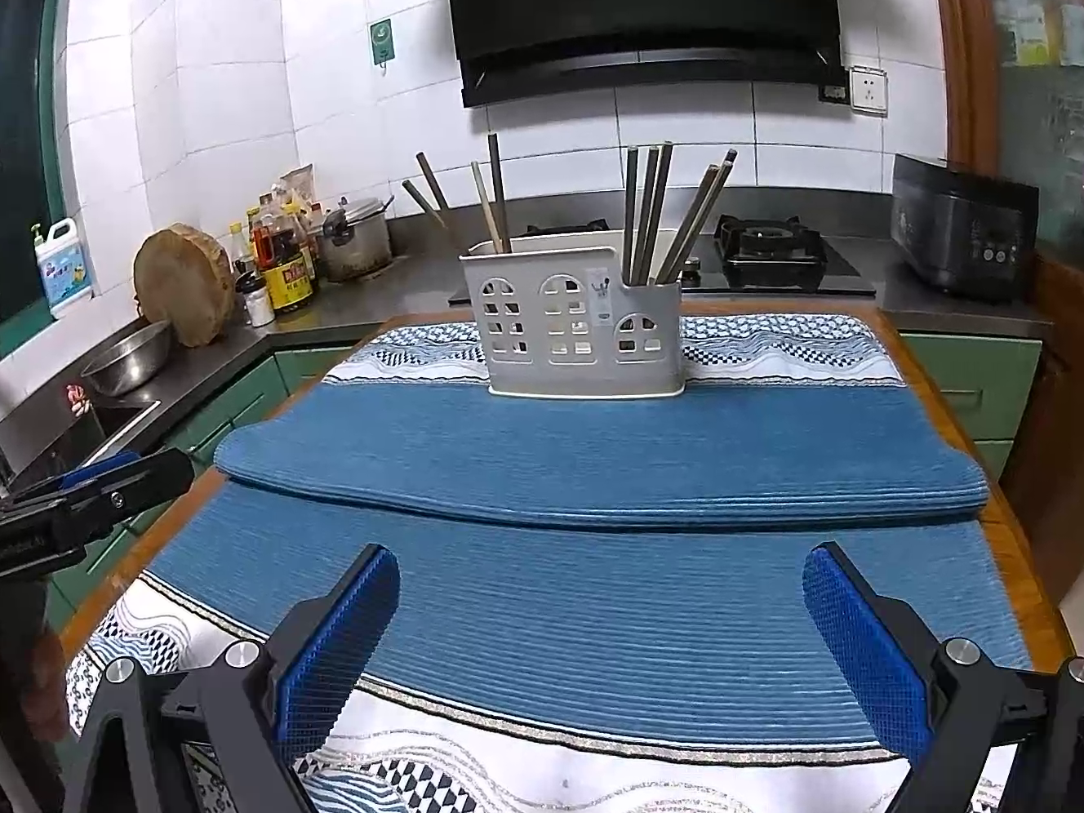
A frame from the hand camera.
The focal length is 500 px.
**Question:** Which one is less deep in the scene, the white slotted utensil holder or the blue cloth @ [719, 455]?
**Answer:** blue cloth

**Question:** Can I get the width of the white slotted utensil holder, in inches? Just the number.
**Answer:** 7.4

